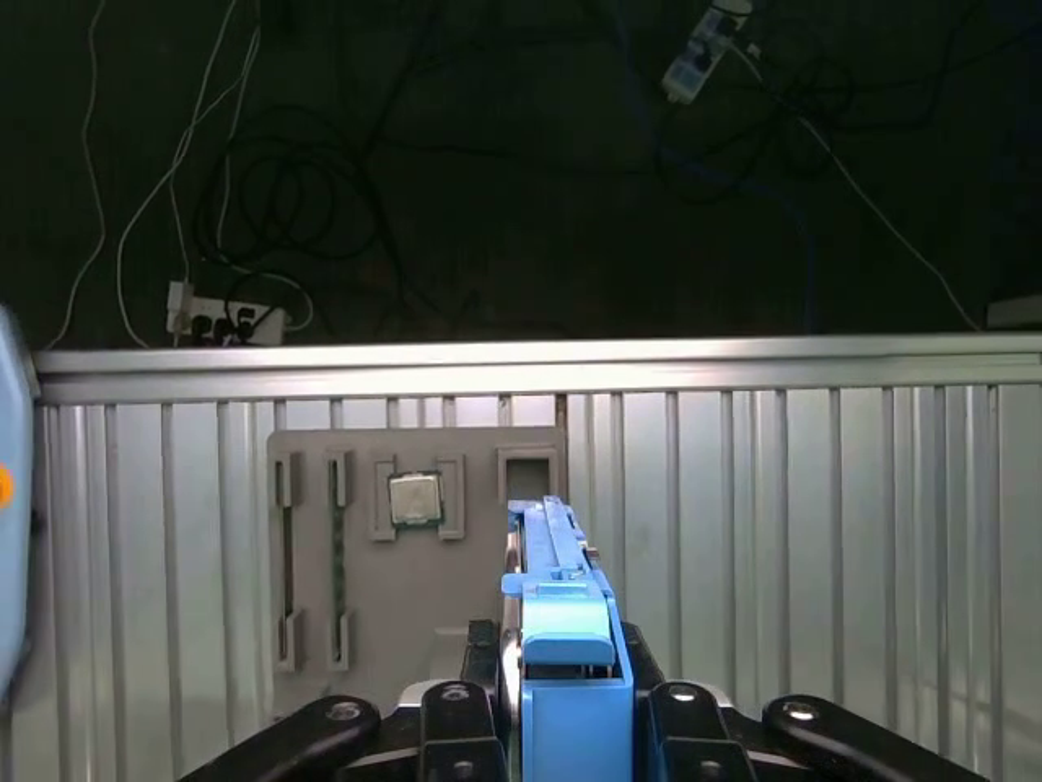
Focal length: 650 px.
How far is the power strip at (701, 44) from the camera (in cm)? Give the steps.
Physical size ≈ 7.9 cm
Endpoints: (689, 36), (722, 58)
Size in pixels = sqrt((722 - 689)^2 + (58 - 36)^2) = 40 px
Depth = focal length * physical size / size in pixels = 650 * 7.9 / 40 = 128.4 cm
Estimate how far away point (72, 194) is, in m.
1.280
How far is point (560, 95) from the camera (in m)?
1.282
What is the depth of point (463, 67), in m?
1.274
